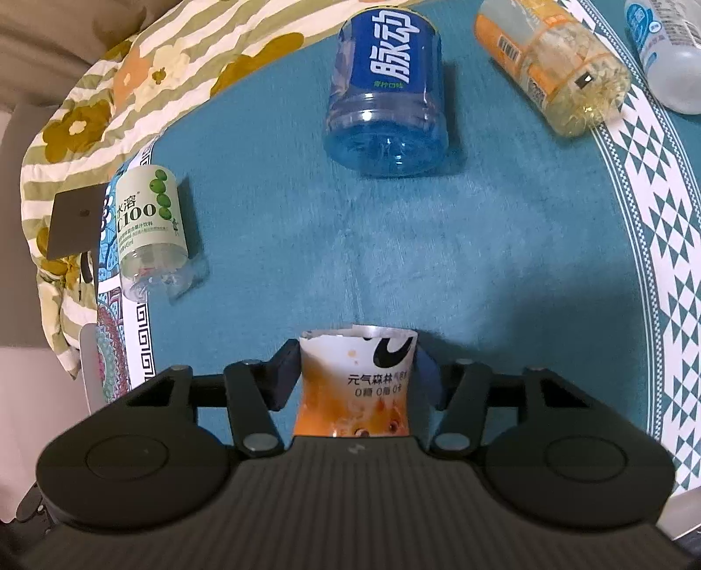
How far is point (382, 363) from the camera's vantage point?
0.119 metres

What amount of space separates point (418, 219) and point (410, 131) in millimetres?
56

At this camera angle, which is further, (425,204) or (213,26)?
(213,26)

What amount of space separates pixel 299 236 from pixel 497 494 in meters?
0.193

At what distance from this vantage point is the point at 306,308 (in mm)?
207

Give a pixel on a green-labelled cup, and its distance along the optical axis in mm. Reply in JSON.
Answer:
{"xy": [148, 232], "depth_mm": 212}

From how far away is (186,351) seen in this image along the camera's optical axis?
0.251m

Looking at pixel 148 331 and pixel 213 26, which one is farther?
pixel 213 26

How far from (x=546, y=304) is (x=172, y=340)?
292 mm

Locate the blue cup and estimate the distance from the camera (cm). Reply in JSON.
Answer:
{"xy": [388, 88], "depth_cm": 13.3}

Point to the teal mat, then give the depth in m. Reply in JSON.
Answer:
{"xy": [306, 245], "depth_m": 0.211}

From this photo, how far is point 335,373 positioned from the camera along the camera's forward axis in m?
0.119

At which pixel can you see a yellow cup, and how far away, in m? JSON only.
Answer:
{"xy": [557, 65], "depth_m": 0.109}

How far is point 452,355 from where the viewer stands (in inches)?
6.61

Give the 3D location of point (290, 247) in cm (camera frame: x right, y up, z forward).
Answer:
(-4.3, 1.5, 21.6)

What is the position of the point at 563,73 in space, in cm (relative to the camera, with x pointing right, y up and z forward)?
(9.7, 9.1, 10.8)

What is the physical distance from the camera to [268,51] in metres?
0.518

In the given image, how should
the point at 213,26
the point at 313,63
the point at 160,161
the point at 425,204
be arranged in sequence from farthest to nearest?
the point at 213,26, the point at 160,161, the point at 313,63, the point at 425,204

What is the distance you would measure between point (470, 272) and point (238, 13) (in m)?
0.824

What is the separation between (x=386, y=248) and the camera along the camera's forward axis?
7.44 inches

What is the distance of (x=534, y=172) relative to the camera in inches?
6.22
